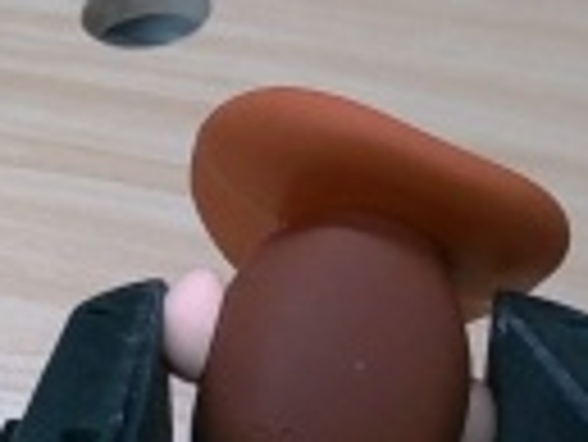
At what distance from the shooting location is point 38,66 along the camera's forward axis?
1.194ft

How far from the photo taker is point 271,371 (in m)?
0.080

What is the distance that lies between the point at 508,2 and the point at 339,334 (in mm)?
326

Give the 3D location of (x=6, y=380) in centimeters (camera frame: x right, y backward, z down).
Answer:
(-7.7, -26.0, 4.3)

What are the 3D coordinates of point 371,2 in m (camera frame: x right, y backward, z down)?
(0.028, -0.387, -0.081)

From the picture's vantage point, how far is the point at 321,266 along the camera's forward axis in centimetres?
8.4

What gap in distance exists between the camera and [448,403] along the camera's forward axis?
0.083m

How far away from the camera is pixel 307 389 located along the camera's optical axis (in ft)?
0.258

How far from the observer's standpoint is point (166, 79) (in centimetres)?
35.4

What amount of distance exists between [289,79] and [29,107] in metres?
0.091

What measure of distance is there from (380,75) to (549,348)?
0.906 feet

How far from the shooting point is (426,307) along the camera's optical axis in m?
0.084

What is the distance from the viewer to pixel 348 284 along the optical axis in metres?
0.083

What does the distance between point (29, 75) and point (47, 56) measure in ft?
0.038

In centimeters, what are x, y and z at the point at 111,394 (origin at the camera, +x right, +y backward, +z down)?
(-1.4, -7.6, 1.4)

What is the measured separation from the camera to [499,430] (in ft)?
0.303
